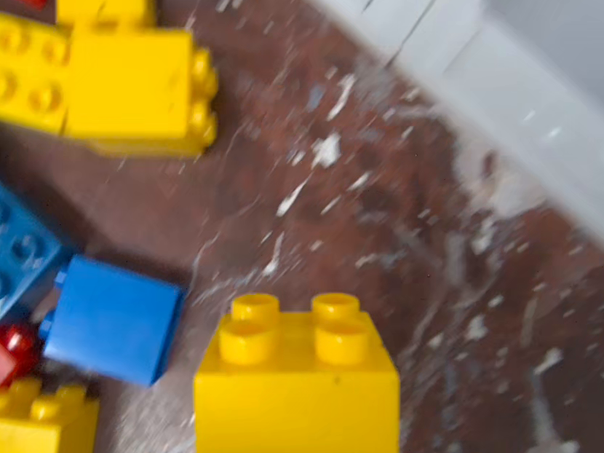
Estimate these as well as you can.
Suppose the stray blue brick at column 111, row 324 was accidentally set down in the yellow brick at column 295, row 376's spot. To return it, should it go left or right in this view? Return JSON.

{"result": "left"}

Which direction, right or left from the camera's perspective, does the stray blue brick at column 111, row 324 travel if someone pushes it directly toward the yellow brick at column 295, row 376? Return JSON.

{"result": "right"}

